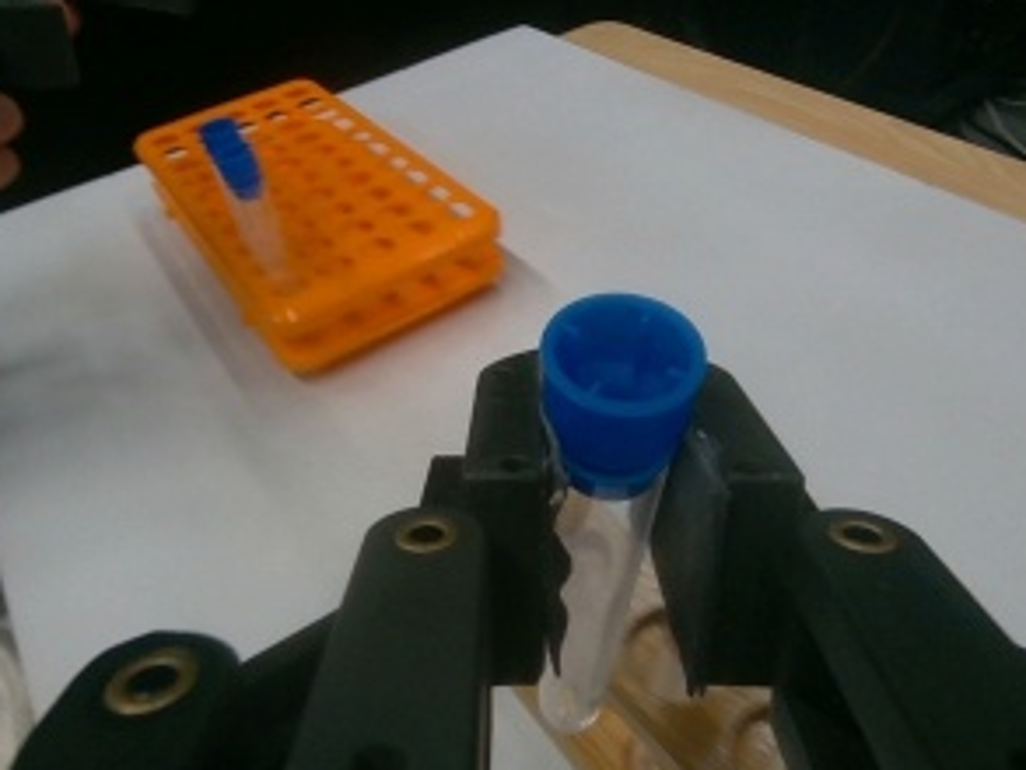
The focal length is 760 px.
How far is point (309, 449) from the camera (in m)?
0.336
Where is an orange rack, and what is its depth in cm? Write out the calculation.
Position in the image: (386, 229)
Edges: (212, 264), (419, 154)
Apparent size = sqrt((419 - 212)**2 + (264 - 154)**2) = 234 px
Physical size ~ 12.6 cm
Distance = focal length * physical size / apparent size = 760 * 12.6 / 234 = 40.9 cm
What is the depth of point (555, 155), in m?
0.508
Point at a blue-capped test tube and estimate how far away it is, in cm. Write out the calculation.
Position in the image: (229, 148)
Edges: (218, 121), (283, 284)
Apparent size = sqrt((283 - 218)**2 + (284 - 121)**2) = 175 px
Physical size ~ 7.4 cm
Distance = focal length * physical size / apparent size = 760 * 7.4 / 175 = 32.1 cm
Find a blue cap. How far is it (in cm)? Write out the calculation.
Position in the image: (621, 344)
Edges: (623, 295), (623, 495)
Apparent size = 495 - 295 = 200 px
Physical size ~ 2.1 cm
Distance = focal length * physical size / apparent size = 760 * 2.1 / 200 = 8.0 cm
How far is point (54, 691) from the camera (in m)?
0.265
